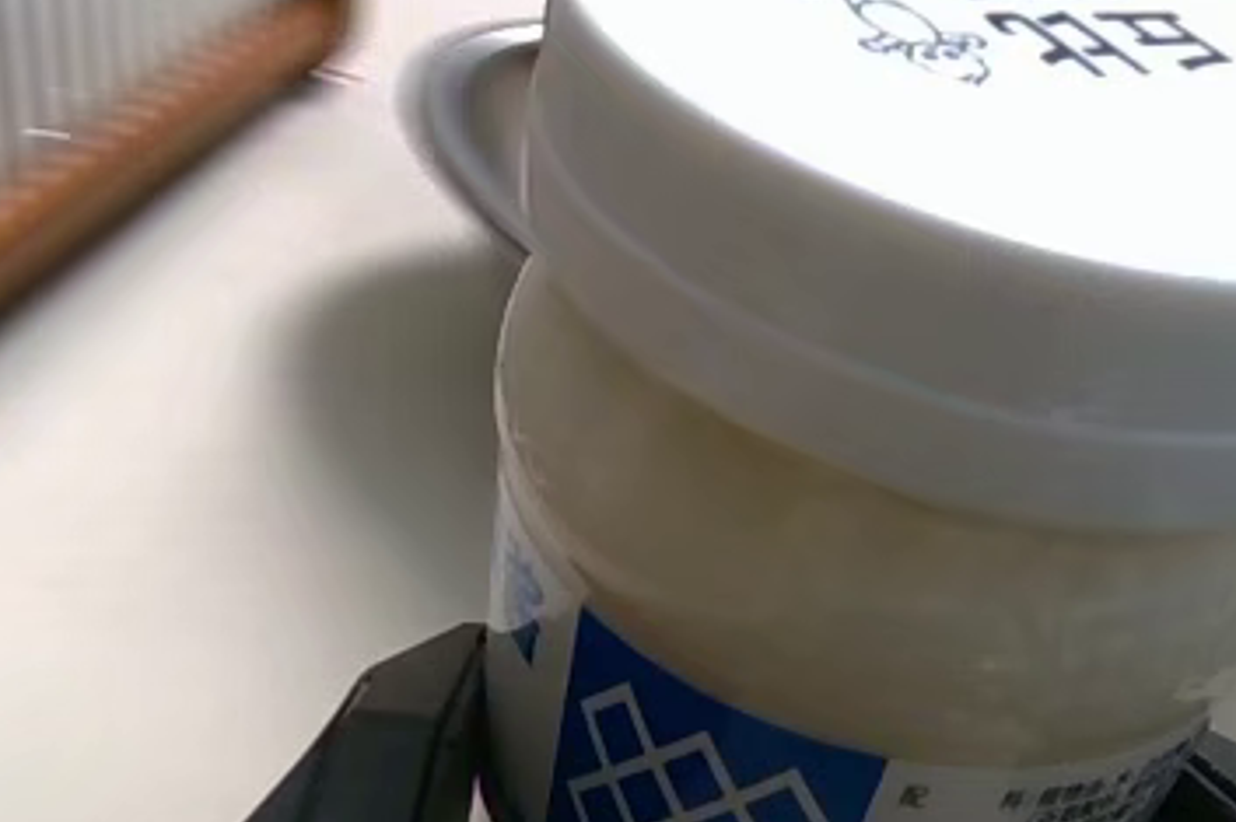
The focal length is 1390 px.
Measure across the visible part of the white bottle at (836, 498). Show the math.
True size ≈ 4.7 cm
Opposite edges: (508, 323), (1218, 702)
Apparent size = √((1218 − 508)² + (702 − 323)²) = 805 px
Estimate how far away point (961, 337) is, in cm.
6.0
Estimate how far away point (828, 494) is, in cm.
6.9
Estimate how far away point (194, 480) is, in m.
0.216
